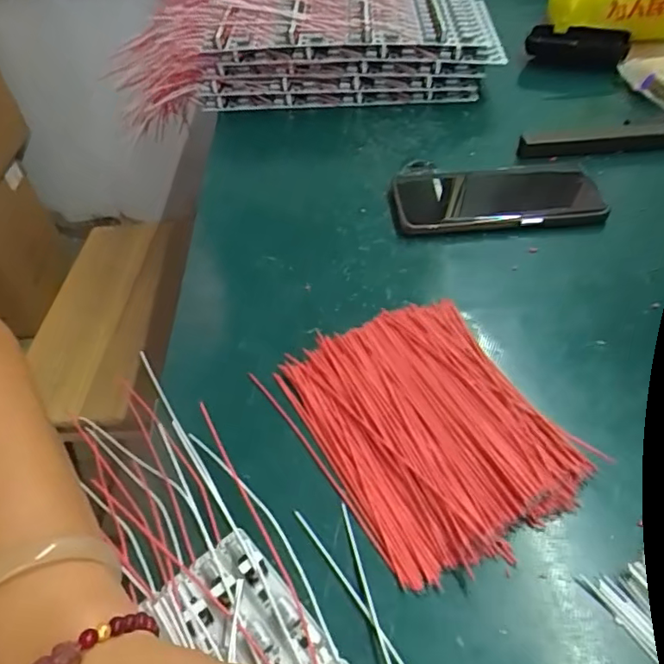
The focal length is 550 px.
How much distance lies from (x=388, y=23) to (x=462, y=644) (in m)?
0.556

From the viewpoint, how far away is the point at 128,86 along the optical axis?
2.094 feet

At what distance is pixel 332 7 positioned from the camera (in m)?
0.597

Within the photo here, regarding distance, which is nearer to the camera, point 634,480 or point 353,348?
point 634,480

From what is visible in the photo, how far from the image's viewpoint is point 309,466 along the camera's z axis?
0.299 metres

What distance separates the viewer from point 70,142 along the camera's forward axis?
1454 millimetres

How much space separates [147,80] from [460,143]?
1.182 feet

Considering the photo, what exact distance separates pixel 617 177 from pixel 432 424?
317 millimetres

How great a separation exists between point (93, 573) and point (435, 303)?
0.845 ft

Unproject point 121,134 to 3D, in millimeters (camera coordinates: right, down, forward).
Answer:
(-536, -503, 1404)

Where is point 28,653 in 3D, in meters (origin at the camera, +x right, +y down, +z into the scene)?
(-0.105, 0.111, 0.191)

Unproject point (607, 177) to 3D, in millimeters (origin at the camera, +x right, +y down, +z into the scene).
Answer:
(236, -133, 474)

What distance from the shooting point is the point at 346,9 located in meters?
0.595

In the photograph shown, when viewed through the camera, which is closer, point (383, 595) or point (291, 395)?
point (383, 595)

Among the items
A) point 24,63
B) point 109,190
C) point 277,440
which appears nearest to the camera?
point 277,440

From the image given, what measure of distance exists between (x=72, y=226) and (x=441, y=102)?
4.398ft

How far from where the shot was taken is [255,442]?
313 mm

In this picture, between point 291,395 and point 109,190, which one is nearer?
point 291,395

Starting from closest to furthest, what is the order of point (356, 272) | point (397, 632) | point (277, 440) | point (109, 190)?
point (397, 632) → point (277, 440) → point (356, 272) → point (109, 190)

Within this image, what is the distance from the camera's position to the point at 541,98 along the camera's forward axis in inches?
22.68

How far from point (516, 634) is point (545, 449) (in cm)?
8.9

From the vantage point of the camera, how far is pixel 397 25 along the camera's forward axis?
1.855 feet

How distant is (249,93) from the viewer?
59.7cm
